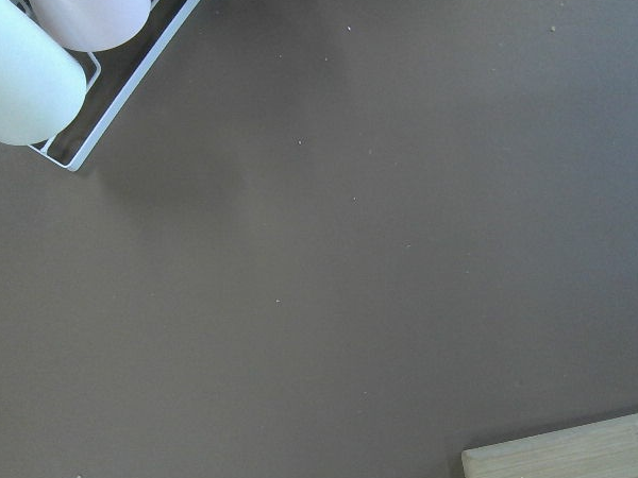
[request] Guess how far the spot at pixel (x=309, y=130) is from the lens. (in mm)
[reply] Approximately 421 mm
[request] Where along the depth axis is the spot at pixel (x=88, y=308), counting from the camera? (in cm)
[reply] Approximately 40 cm
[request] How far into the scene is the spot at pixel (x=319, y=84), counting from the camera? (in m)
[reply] Approximately 0.43 m
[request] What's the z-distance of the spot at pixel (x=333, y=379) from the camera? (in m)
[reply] Approximately 0.40 m
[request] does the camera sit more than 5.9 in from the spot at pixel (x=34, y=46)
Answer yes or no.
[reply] Yes
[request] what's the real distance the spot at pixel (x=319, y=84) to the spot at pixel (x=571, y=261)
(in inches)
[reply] Approximately 10 in
